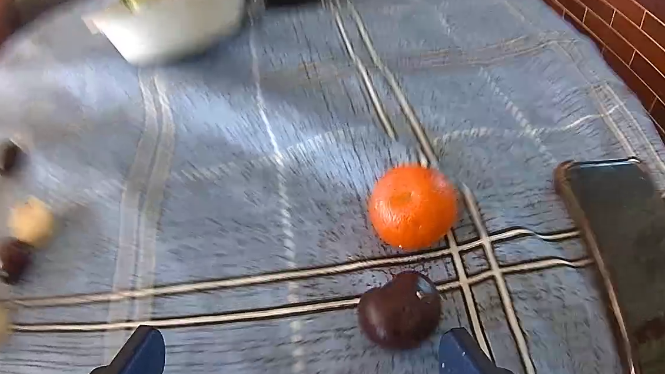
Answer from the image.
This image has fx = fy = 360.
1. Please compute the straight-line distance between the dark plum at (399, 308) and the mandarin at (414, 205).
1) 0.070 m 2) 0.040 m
2)
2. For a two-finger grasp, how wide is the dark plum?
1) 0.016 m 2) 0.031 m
2)
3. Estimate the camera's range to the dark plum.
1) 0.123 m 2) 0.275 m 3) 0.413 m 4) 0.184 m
1)
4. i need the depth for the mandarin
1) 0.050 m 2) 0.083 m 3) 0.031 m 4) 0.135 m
4)
